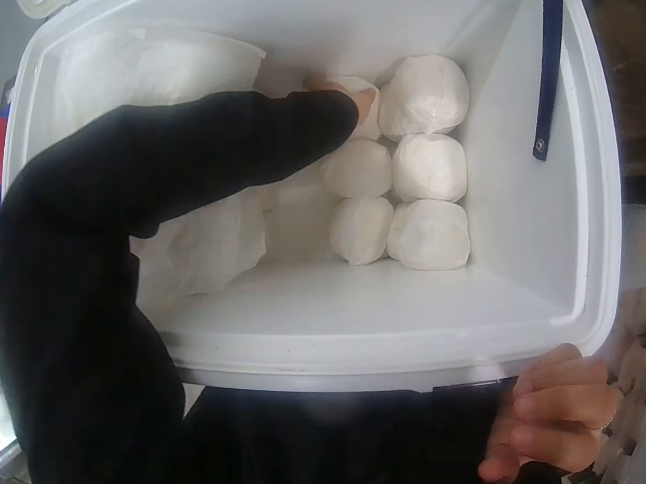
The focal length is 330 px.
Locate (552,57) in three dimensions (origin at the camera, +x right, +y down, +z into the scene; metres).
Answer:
(0.148, -0.126, 0.150)

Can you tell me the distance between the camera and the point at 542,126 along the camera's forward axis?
0.18 m

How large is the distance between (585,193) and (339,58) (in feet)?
0.98

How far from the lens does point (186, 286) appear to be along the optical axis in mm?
263

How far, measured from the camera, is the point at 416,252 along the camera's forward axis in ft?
1.08

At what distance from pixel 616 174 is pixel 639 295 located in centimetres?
134.6

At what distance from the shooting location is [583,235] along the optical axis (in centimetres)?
16.0

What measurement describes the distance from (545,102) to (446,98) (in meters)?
0.14

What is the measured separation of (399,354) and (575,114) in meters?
0.19

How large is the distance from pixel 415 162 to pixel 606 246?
0.23 m

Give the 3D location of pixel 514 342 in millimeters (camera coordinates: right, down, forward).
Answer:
(111, 58, 159)

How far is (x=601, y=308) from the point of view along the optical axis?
14.7cm

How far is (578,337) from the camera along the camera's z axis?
0.15 meters

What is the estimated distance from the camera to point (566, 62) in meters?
0.15

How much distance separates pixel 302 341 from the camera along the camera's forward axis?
0.605 feet

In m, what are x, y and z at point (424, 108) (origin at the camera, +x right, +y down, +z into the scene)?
(0.102, -0.140, 0.306)

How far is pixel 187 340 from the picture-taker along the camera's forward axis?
0.19 metres
